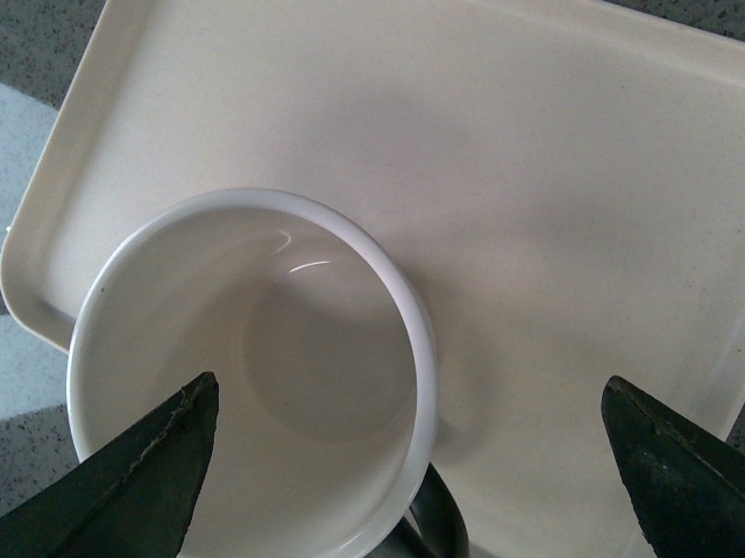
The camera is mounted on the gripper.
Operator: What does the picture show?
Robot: A white mug with a dark handle sits on a cream tray on a speckled grey surface, with two dark gripper fingers in the foreground.
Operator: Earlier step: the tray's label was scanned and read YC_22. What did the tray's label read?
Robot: YC_22
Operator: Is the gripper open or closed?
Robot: It is open.
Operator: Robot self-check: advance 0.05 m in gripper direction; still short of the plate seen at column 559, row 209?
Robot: Yes.
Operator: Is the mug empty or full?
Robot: The mug is empty.
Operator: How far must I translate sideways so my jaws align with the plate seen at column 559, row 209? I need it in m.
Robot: From here, 0.065 m to the right.
